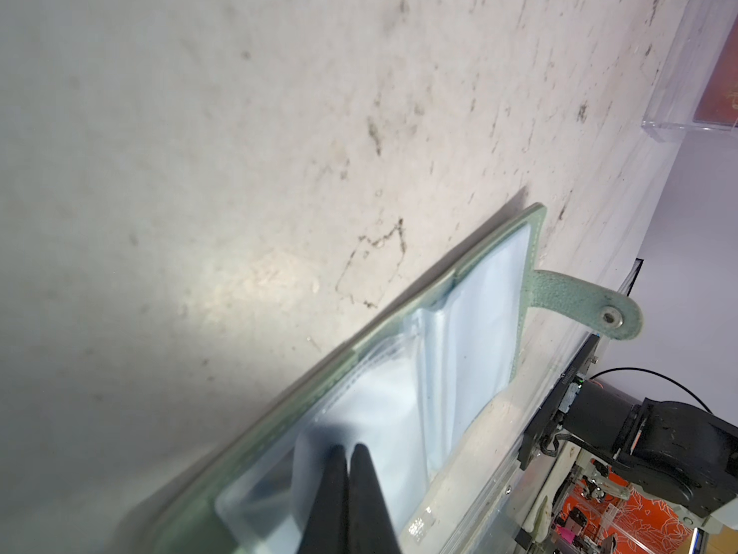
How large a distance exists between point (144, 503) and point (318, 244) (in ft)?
0.178

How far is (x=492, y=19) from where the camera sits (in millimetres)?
79

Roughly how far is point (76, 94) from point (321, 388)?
0.066m

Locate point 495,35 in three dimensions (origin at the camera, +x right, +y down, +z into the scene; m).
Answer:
(0.030, -0.054, 0.081)

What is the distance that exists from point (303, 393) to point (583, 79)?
0.146 meters

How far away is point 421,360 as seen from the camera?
113 millimetres

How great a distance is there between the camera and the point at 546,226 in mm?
161

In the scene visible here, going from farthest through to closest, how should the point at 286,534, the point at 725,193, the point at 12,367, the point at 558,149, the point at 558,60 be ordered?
the point at 725,193, the point at 558,149, the point at 558,60, the point at 286,534, the point at 12,367

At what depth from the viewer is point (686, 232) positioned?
21.32 inches

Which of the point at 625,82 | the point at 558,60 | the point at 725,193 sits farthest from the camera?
the point at 725,193

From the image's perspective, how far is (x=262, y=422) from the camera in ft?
0.235

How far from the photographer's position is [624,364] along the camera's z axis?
681 millimetres

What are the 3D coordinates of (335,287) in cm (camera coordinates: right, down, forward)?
(-0.8, 0.2, 7.3)

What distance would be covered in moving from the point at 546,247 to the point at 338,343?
138 mm

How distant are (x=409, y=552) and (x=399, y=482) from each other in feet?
0.310

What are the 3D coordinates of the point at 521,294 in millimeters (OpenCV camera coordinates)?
(68, 7, 156)

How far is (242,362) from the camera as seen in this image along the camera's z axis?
0.063 meters

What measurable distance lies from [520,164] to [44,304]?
0.413ft

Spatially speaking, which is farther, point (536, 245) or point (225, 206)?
point (536, 245)

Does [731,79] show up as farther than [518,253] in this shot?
Yes

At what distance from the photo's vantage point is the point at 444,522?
24.1cm

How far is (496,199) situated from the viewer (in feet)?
0.372

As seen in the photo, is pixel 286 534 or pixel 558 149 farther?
pixel 558 149
